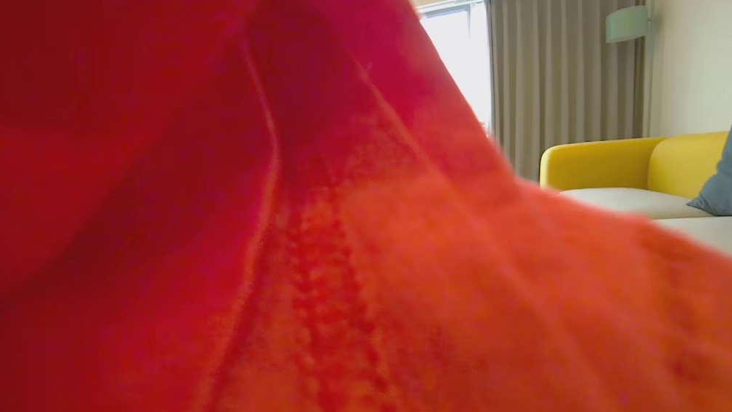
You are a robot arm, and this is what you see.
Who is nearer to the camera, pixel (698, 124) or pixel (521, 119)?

Pixel (698, 124)

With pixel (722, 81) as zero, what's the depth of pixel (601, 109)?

1.13 m

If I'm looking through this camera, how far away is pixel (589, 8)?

3.09 m

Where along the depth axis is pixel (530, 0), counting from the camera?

3.18 m

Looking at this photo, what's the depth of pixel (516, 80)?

3.36 m

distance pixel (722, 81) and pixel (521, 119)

1.44 m

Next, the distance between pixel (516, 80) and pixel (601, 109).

0.76 m

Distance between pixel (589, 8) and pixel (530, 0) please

0.48 m

